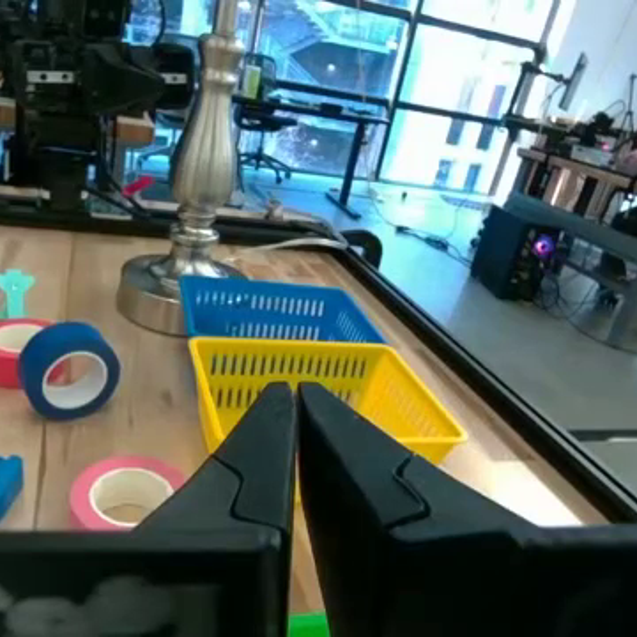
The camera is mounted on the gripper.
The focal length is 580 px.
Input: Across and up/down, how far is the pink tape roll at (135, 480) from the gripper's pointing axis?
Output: The sideways and vertical offset from the gripper's axis to the pink tape roll at (135, 480) is 7.4 cm to the left and 13.6 cm down.
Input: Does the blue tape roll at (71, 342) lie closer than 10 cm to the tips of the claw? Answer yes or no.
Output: No
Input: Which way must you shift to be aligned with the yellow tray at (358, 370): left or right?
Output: Confirmed: right.
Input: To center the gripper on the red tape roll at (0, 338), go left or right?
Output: Left.
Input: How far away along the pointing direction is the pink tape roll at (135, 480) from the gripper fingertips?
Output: Approximately 16.5 cm.
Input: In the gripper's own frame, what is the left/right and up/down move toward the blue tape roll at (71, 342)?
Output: You'd move 12.3 cm to the left and 8.5 cm down.
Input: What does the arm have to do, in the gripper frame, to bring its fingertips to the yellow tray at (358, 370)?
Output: Using the gripper's own axes, the move from the fingertips to the yellow tray at (358, 370) is 6.7 cm to the right, 13.1 cm down and 29.1 cm forward.
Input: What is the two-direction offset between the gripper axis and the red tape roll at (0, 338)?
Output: To center the red tape roll at (0, 338) on the tool axis, the gripper moves 19.5 cm to the left and 10.7 cm down.
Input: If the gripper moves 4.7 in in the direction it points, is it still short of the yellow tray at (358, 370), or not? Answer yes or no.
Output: Yes
